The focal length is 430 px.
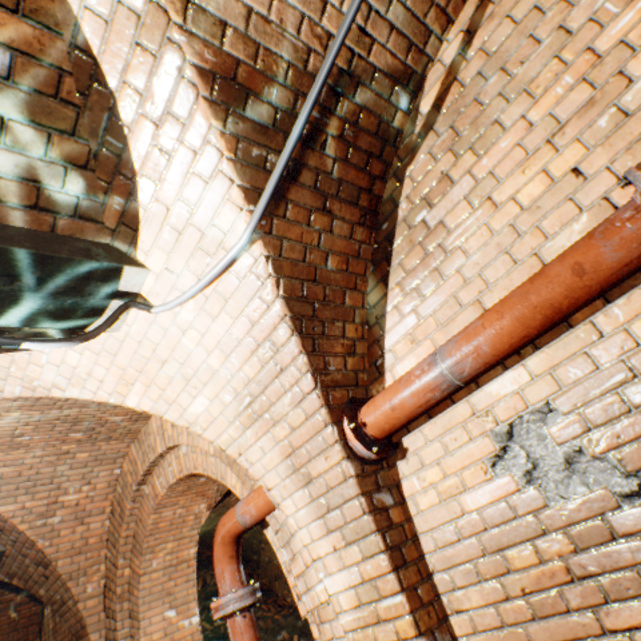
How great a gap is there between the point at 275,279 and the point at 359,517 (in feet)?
4.16

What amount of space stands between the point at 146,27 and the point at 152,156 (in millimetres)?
472

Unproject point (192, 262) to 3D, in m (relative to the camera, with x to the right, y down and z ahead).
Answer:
(-0.65, -0.29, 2.18)

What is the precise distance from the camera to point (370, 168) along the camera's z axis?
2.41 metres

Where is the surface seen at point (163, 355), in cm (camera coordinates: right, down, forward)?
(-96, 22, 259)

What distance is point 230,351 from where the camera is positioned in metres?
2.39

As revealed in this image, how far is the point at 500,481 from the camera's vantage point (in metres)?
1.89

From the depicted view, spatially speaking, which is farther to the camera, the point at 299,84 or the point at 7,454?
the point at 7,454

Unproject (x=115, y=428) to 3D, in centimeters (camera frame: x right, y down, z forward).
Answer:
(-223, 118, 456)

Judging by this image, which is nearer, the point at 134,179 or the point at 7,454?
the point at 134,179

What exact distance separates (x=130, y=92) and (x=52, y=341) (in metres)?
1.12

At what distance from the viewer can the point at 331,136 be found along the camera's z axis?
2185 millimetres

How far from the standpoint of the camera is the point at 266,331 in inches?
87.9

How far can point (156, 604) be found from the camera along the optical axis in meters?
4.86

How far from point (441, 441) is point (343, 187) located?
1.41m

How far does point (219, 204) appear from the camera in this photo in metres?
1.98

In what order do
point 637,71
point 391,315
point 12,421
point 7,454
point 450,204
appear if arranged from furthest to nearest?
point 7,454 → point 12,421 → point 391,315 → point 450,204 → point 637,71

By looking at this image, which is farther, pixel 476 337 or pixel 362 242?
pixel 362 242

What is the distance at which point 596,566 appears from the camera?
160cm

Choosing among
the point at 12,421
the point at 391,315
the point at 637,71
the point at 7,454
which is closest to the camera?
the point at 637,71

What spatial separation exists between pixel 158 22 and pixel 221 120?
375 millimetres

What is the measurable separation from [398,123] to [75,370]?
255cm

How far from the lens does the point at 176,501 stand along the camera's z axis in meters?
4.78
